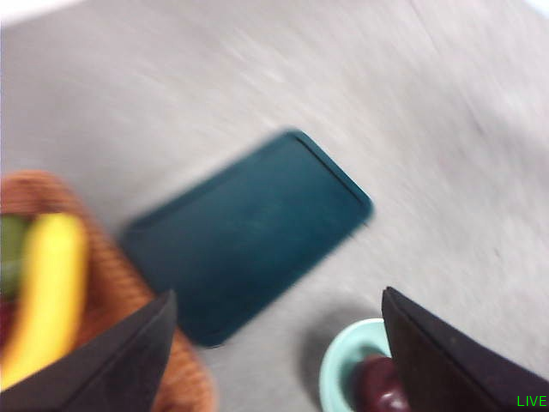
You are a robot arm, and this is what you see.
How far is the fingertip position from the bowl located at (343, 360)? Around 306 mm
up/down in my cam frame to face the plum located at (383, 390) Down
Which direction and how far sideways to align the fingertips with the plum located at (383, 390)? Right by 88 mm
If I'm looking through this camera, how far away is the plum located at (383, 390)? Around 338 mm
